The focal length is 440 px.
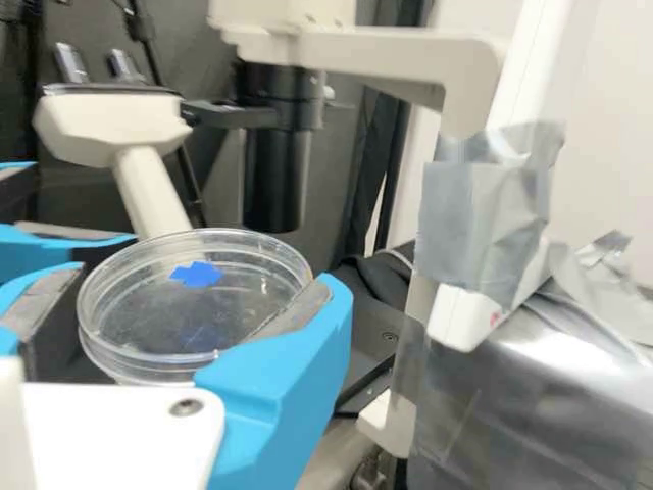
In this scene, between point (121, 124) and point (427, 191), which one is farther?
point (121, 124)

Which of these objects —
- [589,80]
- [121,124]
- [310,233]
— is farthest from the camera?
[310,233]

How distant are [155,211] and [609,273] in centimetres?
37.1

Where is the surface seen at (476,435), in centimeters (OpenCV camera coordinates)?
(6.8, 8.9, 21.0)

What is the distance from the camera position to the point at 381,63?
0.709 feet

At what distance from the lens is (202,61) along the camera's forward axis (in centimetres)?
83.7

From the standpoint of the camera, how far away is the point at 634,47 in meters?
0.77

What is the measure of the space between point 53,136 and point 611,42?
0.88 metres

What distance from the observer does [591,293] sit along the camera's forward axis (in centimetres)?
24.7

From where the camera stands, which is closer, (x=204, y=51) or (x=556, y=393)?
(x=556, y=393)

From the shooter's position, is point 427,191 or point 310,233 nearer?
point 427,191

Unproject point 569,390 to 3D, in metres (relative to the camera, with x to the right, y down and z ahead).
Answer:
(0.094, 0.057, 0.177)

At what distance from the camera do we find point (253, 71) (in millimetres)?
269

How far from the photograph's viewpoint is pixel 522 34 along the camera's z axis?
0.17 meters

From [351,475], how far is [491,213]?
0.22 m

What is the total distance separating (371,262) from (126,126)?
0.54 meters

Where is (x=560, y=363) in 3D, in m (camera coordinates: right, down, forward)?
(0.092, 0.048, 0.179)

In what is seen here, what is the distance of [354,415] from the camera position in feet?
0.94

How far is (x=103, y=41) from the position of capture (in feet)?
2.36

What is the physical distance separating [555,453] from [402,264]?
0.69m

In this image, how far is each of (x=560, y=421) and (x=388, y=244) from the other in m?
1.02

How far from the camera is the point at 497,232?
17.4 cm

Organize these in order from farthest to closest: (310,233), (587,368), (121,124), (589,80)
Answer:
(310,233), (589,80), (121,124), (587,368)
